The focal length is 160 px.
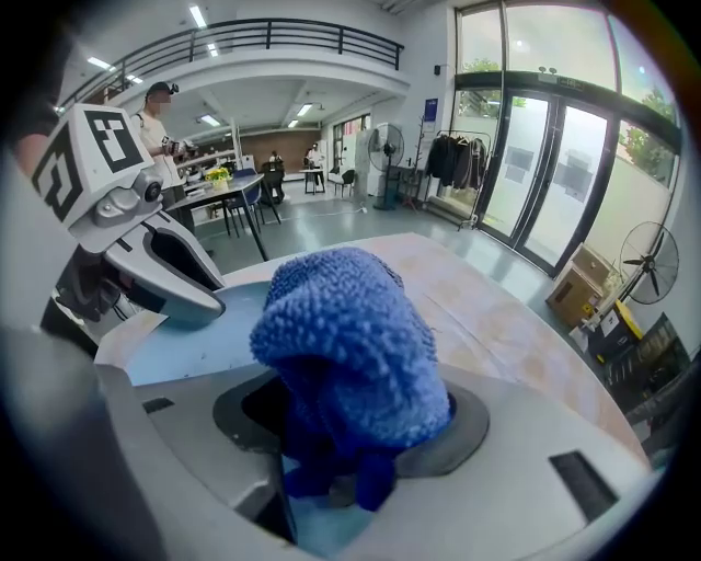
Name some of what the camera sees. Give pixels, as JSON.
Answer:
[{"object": "blue cloth", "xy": [344, 340]}]

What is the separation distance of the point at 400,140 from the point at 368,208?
1806 mm

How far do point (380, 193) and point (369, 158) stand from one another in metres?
0.893

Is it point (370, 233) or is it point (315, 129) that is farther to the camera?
point (315, 129)

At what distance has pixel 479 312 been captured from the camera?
17.0 centimetres

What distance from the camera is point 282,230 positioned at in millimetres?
2089

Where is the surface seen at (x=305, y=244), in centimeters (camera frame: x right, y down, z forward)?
(-50.4, -35.6, 179.3)

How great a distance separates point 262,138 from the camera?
4.160 m

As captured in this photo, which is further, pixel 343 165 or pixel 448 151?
pixel 343 165

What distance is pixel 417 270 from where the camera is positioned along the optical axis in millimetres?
228

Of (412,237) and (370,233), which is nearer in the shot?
(412,237)

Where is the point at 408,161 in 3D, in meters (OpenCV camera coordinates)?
(1.163, -2.325, 2.849)

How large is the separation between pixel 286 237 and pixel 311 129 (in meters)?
5.164

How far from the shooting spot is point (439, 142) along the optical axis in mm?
1975

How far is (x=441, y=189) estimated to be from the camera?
8.946ft

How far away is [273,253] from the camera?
1.645 meters

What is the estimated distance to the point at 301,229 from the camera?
2.121m

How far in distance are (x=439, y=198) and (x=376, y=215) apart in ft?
4.365
